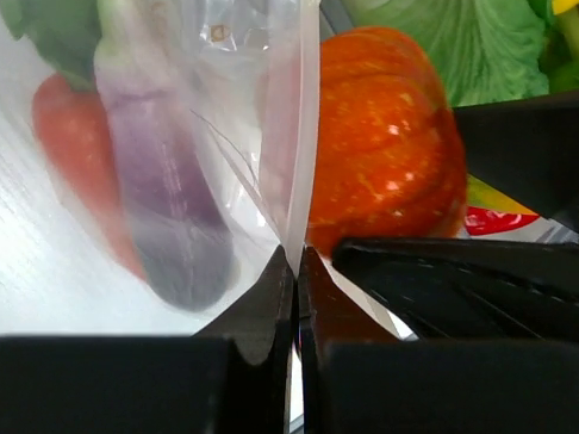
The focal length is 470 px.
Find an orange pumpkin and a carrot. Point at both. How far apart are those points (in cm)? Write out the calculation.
Orange pumpkin: pixel (390, 172), depth ≈ 12.7 cm
Carrot: pixel (69, 118), depth ≈ 25.6 cm
Gap in the image plane ≈ 15.8 cm
Depth gap = 25.6 − 12.7 = 12.9 cm
Distance = √(gap in the image plane² + depth gap²) = √(15.8² + 12.9²) = 20.4 cm
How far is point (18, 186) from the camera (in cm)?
25.6
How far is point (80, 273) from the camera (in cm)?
28.7
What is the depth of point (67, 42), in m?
0.249
